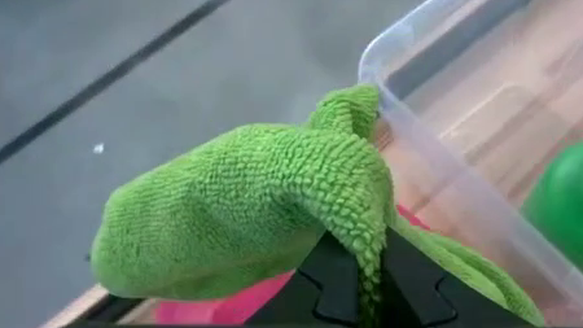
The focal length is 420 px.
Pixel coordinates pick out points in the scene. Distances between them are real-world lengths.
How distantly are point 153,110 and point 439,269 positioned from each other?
1664mm

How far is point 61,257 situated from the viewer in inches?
57.86

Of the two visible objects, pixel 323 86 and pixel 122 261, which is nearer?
pixel 122 261

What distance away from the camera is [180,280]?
14.6cm

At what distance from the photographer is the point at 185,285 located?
0.152 metres

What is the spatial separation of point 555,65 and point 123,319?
457 millimetres

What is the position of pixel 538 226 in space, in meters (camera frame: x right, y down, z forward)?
(0.138, 0.035, 0.224)

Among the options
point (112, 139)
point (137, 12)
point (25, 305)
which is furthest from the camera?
point (137, 12)

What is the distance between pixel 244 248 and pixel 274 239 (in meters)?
0.012

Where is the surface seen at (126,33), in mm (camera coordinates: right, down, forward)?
(-706, -561, 1856)

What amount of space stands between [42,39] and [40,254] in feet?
3.404

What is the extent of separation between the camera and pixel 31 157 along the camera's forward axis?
5.563ft

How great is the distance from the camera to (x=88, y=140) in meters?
1.654

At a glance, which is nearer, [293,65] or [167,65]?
[293,65]

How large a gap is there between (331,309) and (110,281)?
0.118 meters

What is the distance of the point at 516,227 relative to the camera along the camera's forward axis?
7.68 inches

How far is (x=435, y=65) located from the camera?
413 mm

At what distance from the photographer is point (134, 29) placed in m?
1.852

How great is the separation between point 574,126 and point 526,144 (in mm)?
44

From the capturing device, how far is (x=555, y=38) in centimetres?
39.2

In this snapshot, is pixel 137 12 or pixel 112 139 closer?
pixel 112 139

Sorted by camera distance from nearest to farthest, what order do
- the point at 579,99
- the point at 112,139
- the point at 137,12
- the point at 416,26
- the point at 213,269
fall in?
the point at 213,269, the point at 416,26, the point at 579,99, the point at 112,139, the point at 137,12

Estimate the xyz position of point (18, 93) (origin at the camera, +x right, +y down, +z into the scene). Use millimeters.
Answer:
(-1162, -298, 1864)
